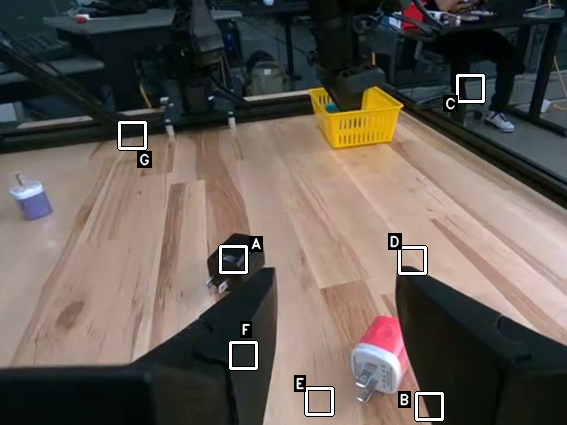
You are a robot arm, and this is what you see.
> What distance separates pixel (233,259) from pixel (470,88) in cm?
around 391.4 centimeters
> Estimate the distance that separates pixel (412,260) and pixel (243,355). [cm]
around 30.2 centimeters
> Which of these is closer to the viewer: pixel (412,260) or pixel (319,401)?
pixel (319,401)
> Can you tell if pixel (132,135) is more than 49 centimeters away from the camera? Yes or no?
yes
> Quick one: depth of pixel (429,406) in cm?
around 8.4 centimeters
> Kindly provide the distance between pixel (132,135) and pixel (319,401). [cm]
around 64.0 centimeters
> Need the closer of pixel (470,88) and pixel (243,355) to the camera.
pixel (243,355)
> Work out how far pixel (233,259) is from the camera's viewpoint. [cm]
around 31.5 centimeters
